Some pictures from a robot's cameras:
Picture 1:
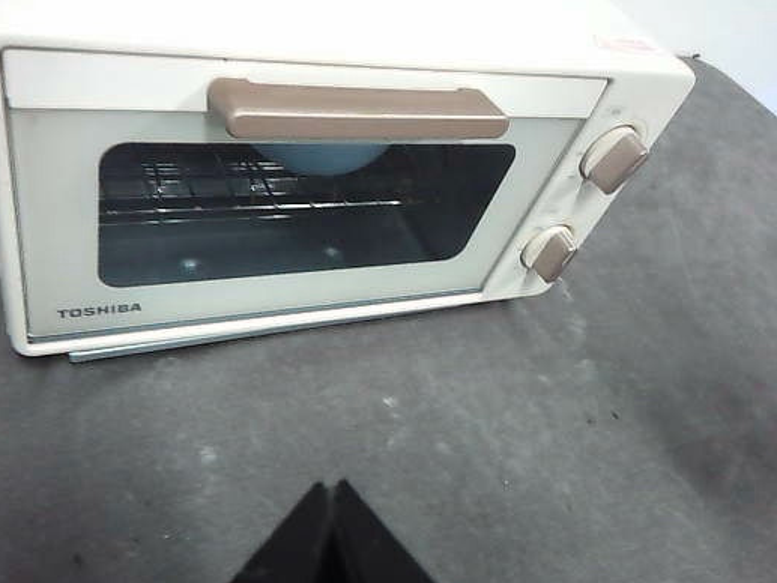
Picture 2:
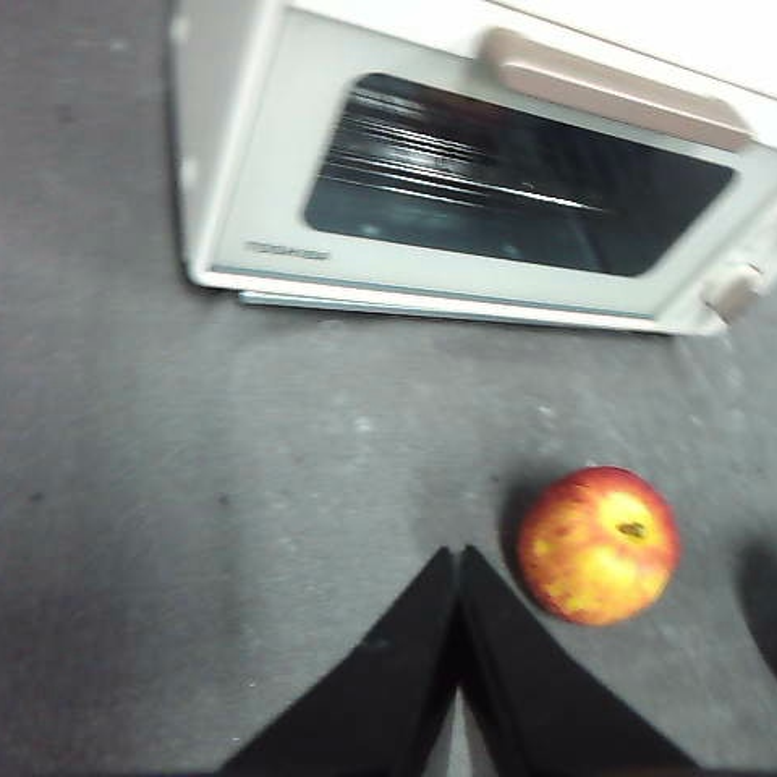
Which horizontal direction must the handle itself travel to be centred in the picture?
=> left
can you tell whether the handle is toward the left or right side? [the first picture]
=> left
